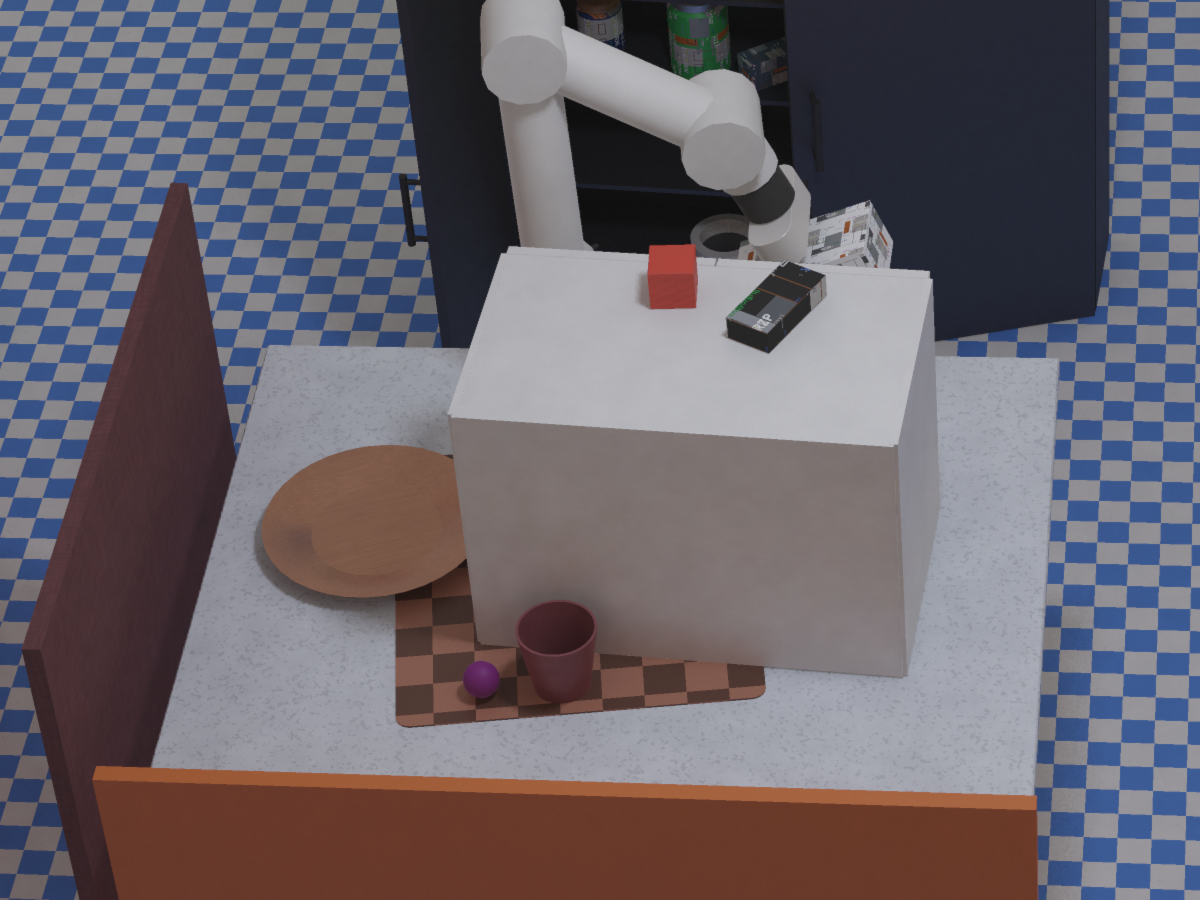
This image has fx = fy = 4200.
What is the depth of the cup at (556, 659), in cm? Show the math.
True size ≈ 10.9 cm
Endpoints: (556, 600), (556, 702)
Apparent size = 702 − 600 = 102 px
Depth = focal length × true size / apparent size = 4200 × 10.9 / 102 = 448.8 cm
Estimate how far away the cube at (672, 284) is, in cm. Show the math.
True size ≈ 6.7 cm
Endpoints: (672, 245), (672, 308)
Apparent size = 308 − 245 = 63 px
Depth = focal length × true size / apparent size = 4200 × 6.7 / 63 = 446.7 cm
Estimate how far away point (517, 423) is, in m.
4.35
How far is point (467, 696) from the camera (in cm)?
451.6
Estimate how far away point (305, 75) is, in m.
6.46
